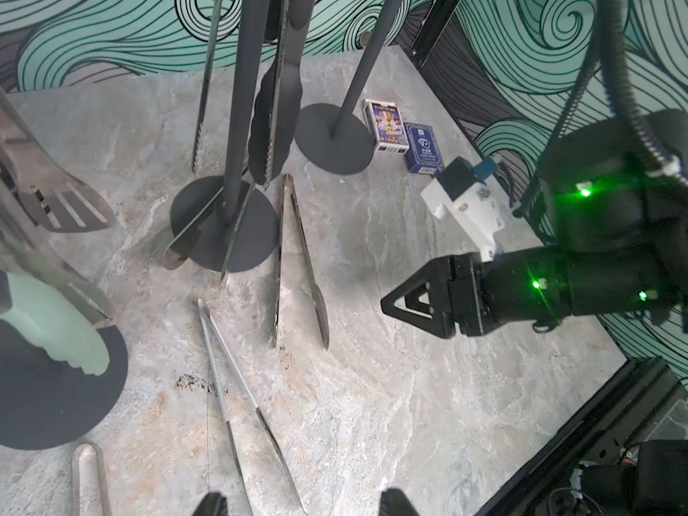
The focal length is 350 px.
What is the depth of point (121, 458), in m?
0.345
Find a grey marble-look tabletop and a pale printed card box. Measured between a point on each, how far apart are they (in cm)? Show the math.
Grey marble-look tabletop: pixel (404, 417), depth: about 44.3 cm
Pale printed card box: pixel (386, 127), depth: about 62.1 cm
Offset across the image: about 42.6 cm
Depth offset = 62.1 - 44.3 = 17.8 cm
Total distance = sqrt(offset across the image^2 + depth offset^2) = sqrt(42.6^2 + 17.8^2) = 46.2 cm
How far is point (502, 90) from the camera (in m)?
0.683
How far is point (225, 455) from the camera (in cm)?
37.2
